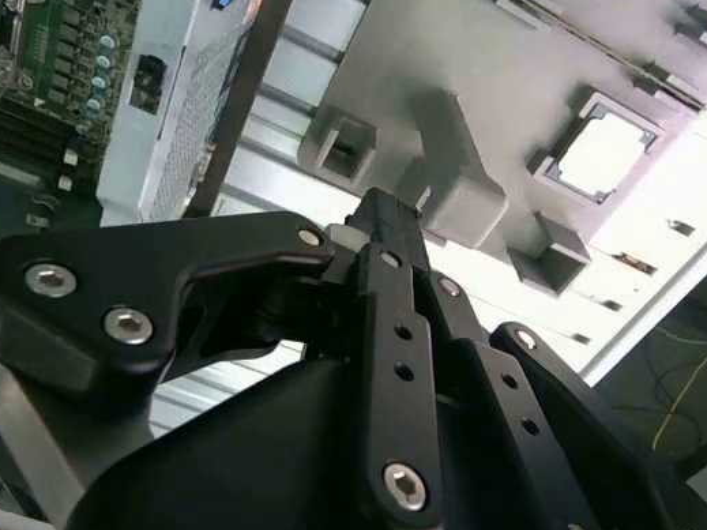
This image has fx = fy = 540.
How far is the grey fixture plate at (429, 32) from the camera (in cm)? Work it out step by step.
Real size ≈ 21.3 cm
Opposite edges: (370, 5), (664, 149)
Size in pixels = √((664 - 370)² + (149 - 5)²) = 327 px
Distance = focal length × real size / size in pixels = 540 × 21.3 / 327 = 35.2 cm
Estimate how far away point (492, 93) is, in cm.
34.1
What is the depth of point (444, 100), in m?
0.330
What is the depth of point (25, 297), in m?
0.067
